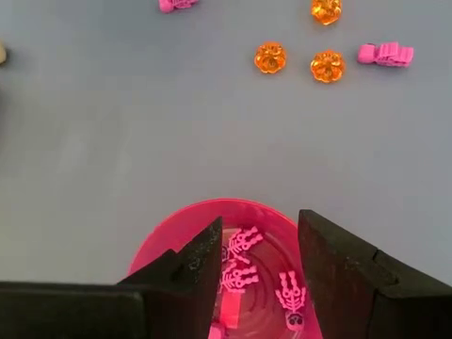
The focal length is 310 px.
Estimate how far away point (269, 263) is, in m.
0.203
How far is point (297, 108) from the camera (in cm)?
22.5
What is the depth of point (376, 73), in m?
0.221
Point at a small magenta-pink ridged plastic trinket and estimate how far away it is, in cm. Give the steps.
Location: (390, 55)
Opposite edges: (359, 52), (413, 55)
Apparent size = √((413 - 359)² + (55 - 52)²) = 54 px
Real size ≈ 3.5 cm
Depth = focal length × real size / apparent size = 310 × 3.5 / 54 = 20.1 cm
